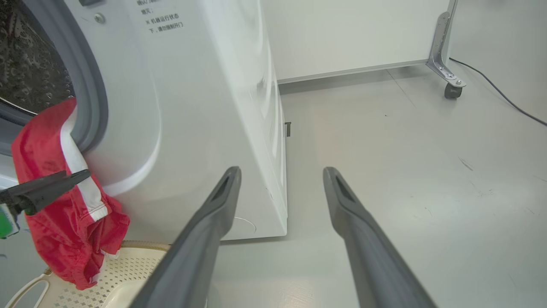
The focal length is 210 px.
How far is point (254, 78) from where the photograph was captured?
29.7 cm

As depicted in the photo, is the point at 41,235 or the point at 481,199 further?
the point at 481,199

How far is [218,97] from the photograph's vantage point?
20.0 centimetres

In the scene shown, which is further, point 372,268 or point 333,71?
point 333,71

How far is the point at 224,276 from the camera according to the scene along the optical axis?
1.352ft

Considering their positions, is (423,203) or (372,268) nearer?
(372,268)

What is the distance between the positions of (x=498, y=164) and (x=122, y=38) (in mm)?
707

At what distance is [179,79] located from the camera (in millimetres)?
186

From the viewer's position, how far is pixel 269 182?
0.310 metres

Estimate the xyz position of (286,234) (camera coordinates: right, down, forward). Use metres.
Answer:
(0.027, 0.125, 0.413)

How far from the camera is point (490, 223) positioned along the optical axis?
0.374m

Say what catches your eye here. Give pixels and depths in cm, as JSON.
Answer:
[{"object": "small black caster", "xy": [453, 90], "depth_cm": 62.4}, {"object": "grey baseboard", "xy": [342, 73], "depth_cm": 76.6}]

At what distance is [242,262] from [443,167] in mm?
502

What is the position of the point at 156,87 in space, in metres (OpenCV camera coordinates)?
(-0.107, -0.077, 0.192)

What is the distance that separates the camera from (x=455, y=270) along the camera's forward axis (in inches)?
13.27

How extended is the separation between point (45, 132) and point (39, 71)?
289 mm

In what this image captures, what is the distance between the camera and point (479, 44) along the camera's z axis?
86.2 cm

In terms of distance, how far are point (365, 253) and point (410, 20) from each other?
86.3 cm
